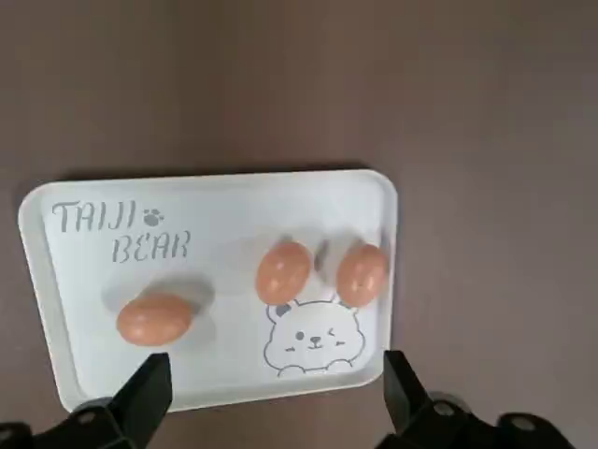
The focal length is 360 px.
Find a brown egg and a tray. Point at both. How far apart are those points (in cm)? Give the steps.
Brown egg: pixel (154, 318), depth ≈ 29.8 cm
Tray: pixel (198, 234), depth ≈ 31.2 cm
Gap in the image plane ≈ 7.7 cm
Depth gap = 31.2 − 29.8 = 1.4 cm
Total distance = √(gap in the image plane² + depth gap²) = √(7.7² + 1.4²) = 7.8 cm
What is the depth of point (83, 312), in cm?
31.2
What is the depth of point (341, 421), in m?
0.39
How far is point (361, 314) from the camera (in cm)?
36.1
